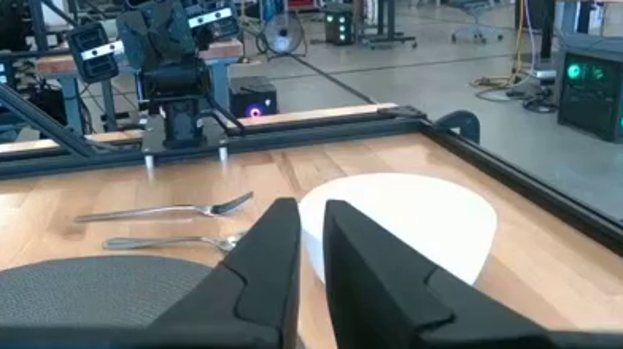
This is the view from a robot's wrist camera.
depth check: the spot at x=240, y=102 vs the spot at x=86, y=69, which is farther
The more distant is the spot at x=240, y=102.
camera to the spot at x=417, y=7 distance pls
About 17.6 ft from the camera.
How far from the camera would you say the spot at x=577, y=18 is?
12.4 ft, roughly.
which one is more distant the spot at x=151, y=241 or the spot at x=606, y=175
The spot at x=606, y=175 sits farther back.
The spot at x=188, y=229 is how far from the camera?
Its depth is about 1.8 ft.
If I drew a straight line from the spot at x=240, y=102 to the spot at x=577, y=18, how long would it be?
Estimated: 8.5 ft.
